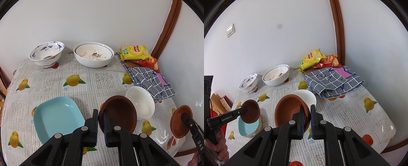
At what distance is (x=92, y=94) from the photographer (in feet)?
1.00

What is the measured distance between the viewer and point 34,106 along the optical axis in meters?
0.22

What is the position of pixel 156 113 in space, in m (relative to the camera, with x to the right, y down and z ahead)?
(0.241, 0.130, 0.302)

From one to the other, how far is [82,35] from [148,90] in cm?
42.8

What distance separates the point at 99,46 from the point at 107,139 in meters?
0.46

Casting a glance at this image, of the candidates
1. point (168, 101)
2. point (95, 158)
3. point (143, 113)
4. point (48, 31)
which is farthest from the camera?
point (168, 101)

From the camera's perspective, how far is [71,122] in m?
0.22

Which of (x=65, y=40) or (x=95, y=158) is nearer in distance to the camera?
(x=95, y=158)

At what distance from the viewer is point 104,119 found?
9.2 centimetres

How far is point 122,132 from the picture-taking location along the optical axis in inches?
2.62

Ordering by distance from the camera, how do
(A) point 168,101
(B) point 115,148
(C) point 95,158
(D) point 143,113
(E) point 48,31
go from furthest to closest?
1. (A) point 168,101
2. (E) point 48,31
3. (D) point 143,113
4. (B) point 115,148
5. (C) point 95,158

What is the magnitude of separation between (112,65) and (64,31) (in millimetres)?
323

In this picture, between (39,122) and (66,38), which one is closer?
(39,122)

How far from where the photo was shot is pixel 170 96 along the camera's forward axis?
1.200 ft

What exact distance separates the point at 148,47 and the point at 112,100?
2.117 feet

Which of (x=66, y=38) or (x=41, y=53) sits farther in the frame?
(x=66, y=38)

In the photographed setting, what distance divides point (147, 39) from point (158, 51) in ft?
0.49

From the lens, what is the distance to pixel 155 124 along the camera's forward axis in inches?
10.57

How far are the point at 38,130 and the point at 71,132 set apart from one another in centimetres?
9.6

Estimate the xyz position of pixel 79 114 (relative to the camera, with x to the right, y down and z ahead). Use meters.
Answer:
(-0.060, 0.085, 0.215)

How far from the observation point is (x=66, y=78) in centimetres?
31.8

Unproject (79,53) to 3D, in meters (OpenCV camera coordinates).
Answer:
(-0.113, -0.149, 0.406)

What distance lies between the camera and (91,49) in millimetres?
453
